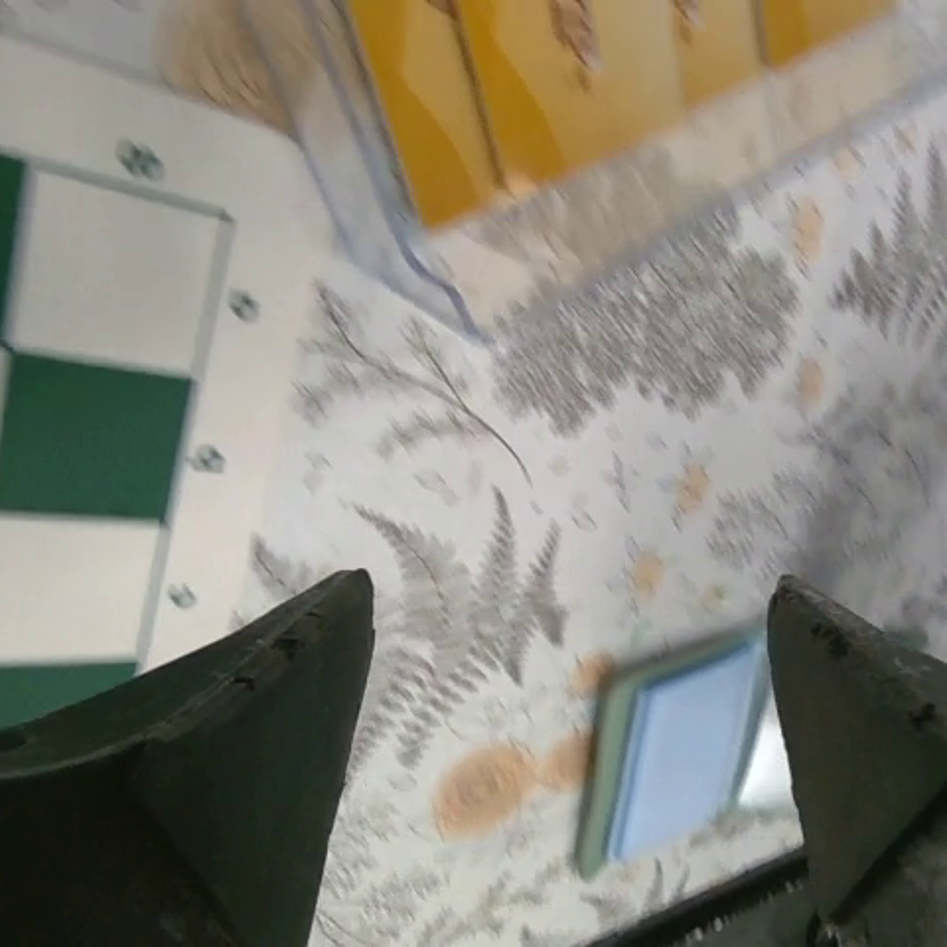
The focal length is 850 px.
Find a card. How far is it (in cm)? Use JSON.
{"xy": [435, 133], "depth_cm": 20.0}
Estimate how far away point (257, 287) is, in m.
0.19
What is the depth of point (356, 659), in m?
0.14
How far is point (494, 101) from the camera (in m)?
0.20
